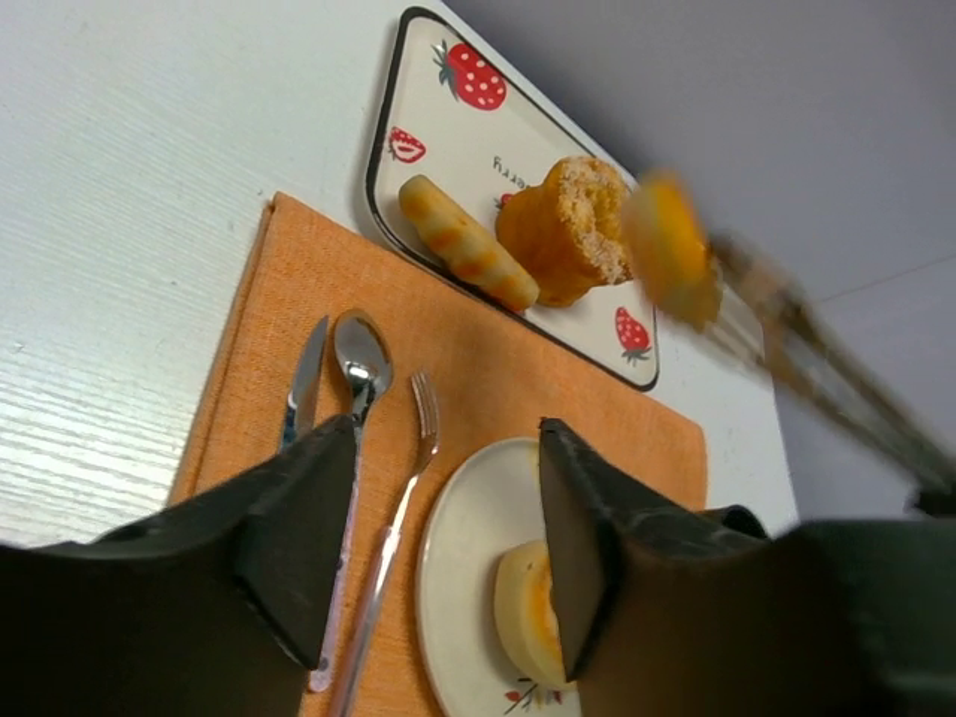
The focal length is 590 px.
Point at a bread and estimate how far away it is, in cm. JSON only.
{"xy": [450, 232], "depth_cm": 39.6}
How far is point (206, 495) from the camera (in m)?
0.09
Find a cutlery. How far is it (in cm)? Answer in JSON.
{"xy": [366, 616], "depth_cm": 30.1}
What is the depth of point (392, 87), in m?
0.45
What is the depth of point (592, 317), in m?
0.57
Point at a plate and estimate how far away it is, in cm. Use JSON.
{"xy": [486, 511], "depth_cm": 37.9}
